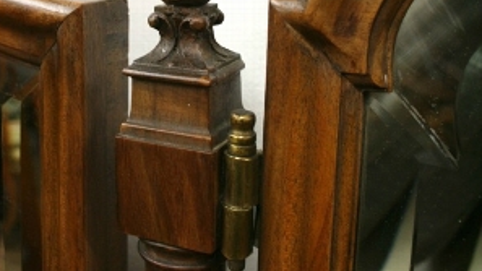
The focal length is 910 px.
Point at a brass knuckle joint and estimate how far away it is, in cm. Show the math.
Location: (241, 190)
Edges: (236, 270), (244, 111)
Span in pixels = √((244 − 236)² + (270 − 111)²) = 159 px
Physical span ≈ 6.5 cm
Depth = focal length × physical span / span in pixels = 910 × 6.5 / 159 = 37.2 cm
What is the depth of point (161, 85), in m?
0.375
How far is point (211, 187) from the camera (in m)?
0.371
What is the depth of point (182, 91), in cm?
37.2
